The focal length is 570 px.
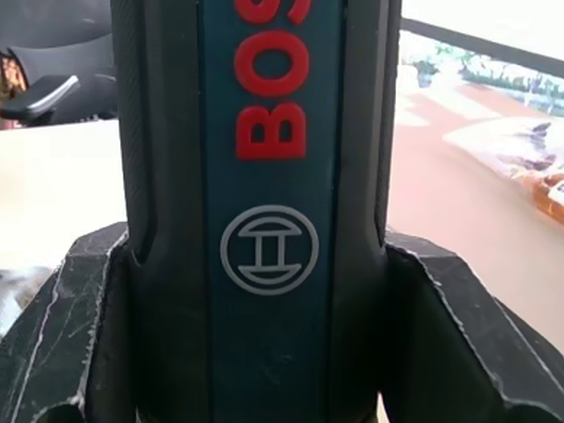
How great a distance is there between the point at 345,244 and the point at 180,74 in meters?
0.029

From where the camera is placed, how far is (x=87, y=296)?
6.5cm

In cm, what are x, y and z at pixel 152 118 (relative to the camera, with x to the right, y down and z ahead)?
(-1.5, -1.1, 6.3)

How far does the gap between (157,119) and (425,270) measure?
0.039 metres

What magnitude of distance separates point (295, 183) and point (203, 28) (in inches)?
0.79

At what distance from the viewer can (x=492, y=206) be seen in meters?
0.583

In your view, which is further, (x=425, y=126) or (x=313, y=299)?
(x=425, y=126)

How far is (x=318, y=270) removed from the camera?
71mm

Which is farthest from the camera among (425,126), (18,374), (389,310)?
(425,126)

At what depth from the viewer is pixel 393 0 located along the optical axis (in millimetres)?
64

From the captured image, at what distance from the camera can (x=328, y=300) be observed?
0.073 m

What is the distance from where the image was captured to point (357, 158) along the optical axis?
67 mm

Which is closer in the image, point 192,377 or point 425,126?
point 192,377

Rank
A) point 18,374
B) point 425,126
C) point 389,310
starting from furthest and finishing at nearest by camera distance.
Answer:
point 425,126
point 389,310
point 18,374

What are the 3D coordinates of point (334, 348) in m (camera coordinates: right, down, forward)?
(0.007, 0.018, 0.076)

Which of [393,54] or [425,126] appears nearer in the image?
[393,54]

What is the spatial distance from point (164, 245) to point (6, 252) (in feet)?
1.417

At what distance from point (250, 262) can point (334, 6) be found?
31mm

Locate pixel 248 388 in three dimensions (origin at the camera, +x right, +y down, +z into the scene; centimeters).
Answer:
(-0.4, 2.3, 7.5)

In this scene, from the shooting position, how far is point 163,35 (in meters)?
0.060

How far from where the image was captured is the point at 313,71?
0.062 metres

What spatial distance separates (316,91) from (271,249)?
19 mm

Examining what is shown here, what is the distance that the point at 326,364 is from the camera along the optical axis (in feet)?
0.252
